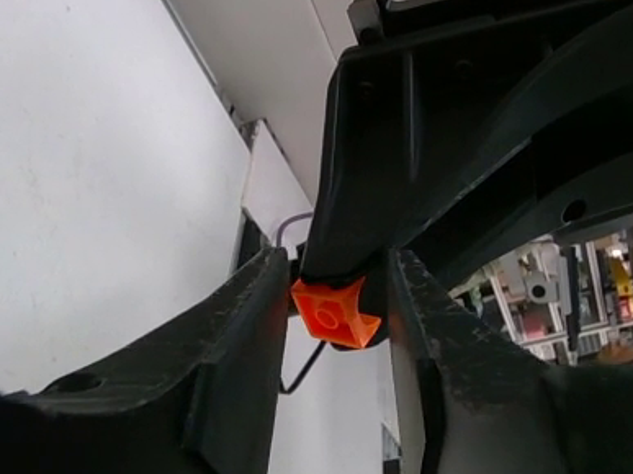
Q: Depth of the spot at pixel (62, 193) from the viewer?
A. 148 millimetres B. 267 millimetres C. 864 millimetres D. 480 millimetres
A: D
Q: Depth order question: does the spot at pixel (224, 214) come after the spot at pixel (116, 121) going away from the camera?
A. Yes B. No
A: A
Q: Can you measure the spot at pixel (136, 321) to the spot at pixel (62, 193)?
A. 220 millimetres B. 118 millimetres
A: B
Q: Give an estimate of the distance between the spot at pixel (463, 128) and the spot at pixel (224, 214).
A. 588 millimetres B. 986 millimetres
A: A
